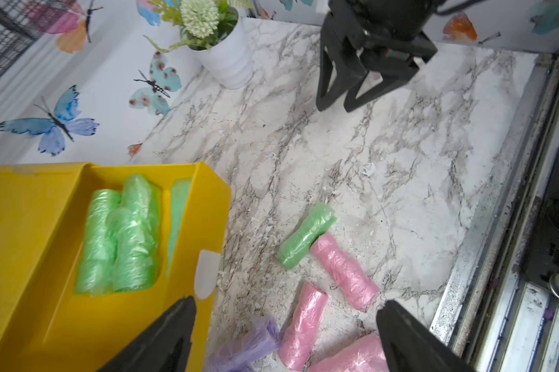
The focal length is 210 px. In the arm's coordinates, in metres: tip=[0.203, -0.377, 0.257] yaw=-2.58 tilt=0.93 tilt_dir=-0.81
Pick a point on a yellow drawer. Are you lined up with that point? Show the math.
Yellow drawer: pixel (208, 206)
Spot straight below the gripper: (326, 297)
Gap right in the image ≈ -0.089 m
Gap up in the image ≈ 0.076 m
Image right, in the arm's axes = (cos(yaw), sin(yaw)) = (cos(-2.58), sin(-2.58)) = (-0.846, -0.533)
Image up, in the arm's axes = (-sin(yaw), cos(yaw)) = (0.533, -0.846)
Move = gap right × image right + gap up × image up = -0.089 × (-0.846, -0.533) + 0.076 × (0.533, -0.846) = (0.116, -0.017) m
Goal = tip + move = (0.203, -0.377) + (0.116, -0.017) = (0.319, -0.394) m
Length of the move = √(0.116² + (-0.017)²) = 0.117 m
Lined up (within 0.02 m)? 0.117 ≥ 0.02, so no
